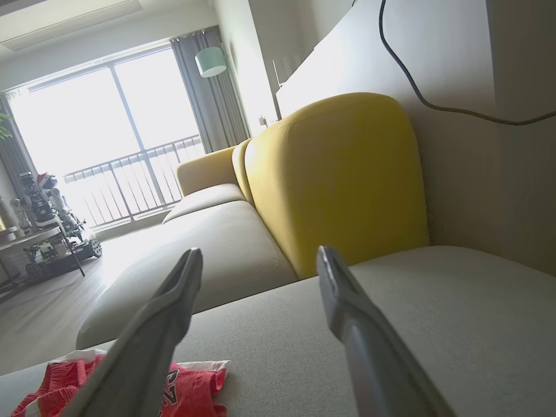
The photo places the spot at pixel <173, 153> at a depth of 10.4 feet.
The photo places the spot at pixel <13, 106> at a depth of 8.7 feet.
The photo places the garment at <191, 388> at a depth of 0.9 feet.
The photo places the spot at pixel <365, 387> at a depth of 0.2 feet.
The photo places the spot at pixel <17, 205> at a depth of 7.2 feet.
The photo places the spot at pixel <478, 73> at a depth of 1.5 feet.
